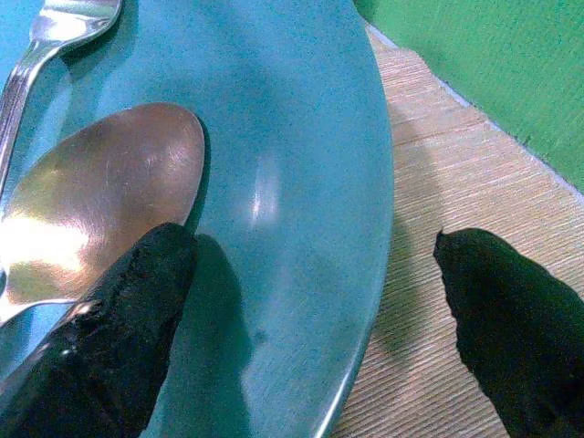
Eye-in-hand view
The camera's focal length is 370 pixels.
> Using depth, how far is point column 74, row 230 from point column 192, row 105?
5.4 cm
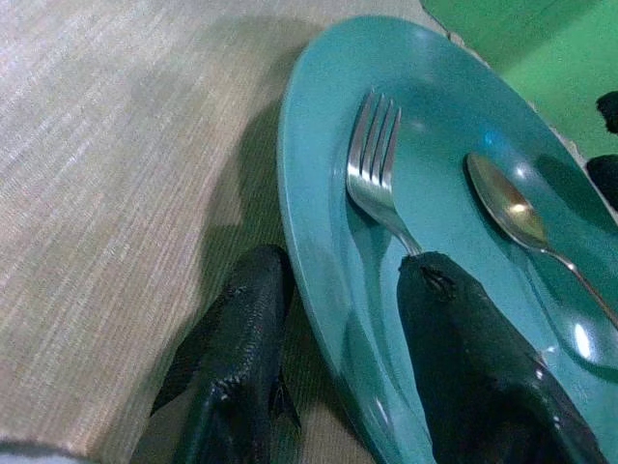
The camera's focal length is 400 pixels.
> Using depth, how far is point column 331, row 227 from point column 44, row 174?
7.3 cm
